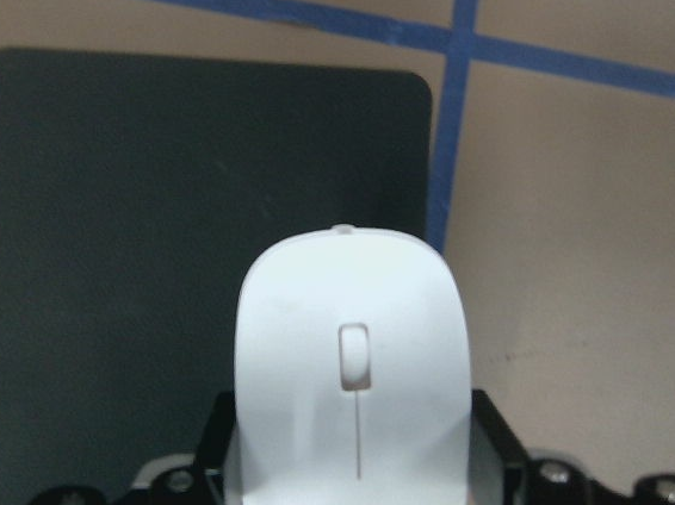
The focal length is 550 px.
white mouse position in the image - x=353, y=375
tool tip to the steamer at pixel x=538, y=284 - No steamer in view
